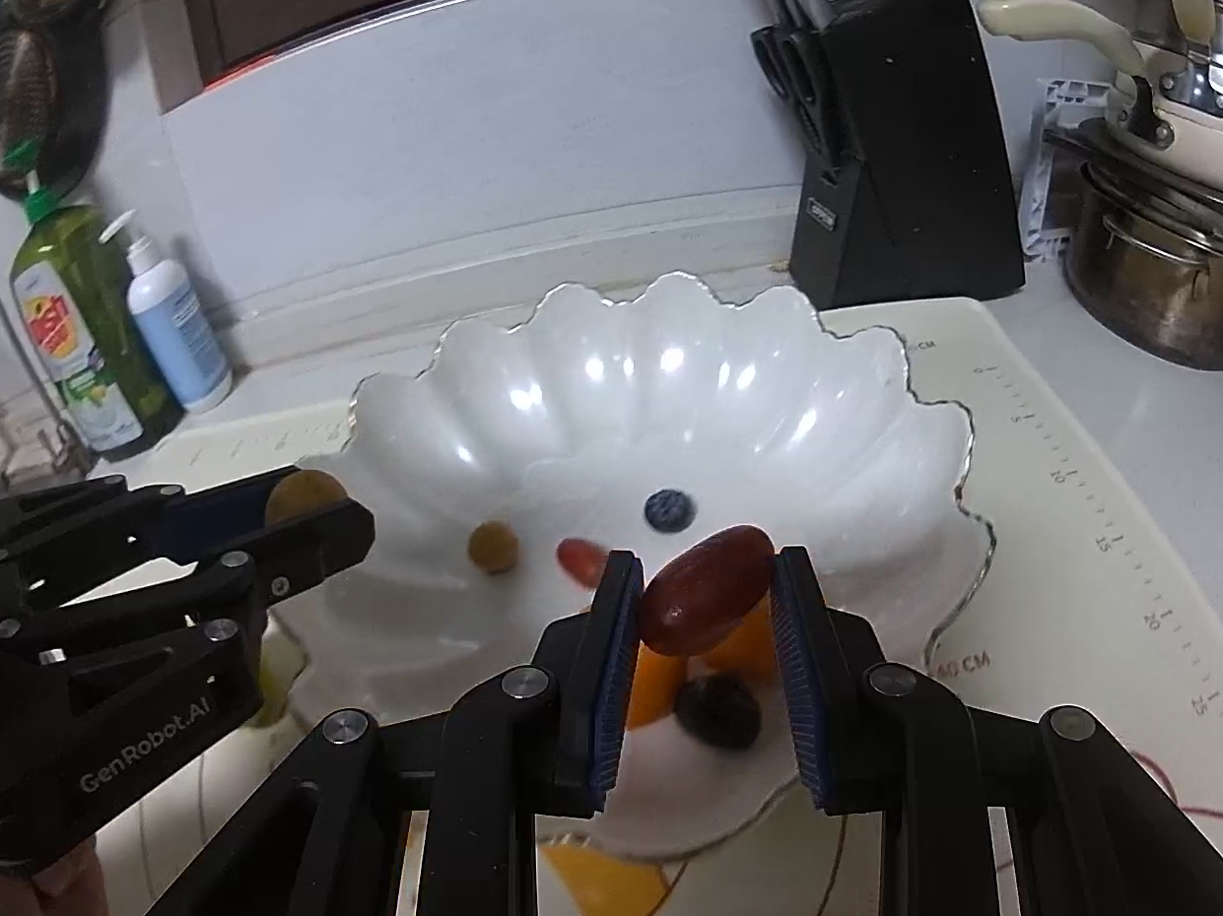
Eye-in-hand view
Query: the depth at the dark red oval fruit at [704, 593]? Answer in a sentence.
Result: The dark red oval fruit at [704, 593] has a depth from the camera of 0.110 m.
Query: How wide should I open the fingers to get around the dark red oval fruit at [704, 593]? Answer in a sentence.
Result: The real-world width of the dark red oval fruit at [704, 593] is close to 0.018 m.
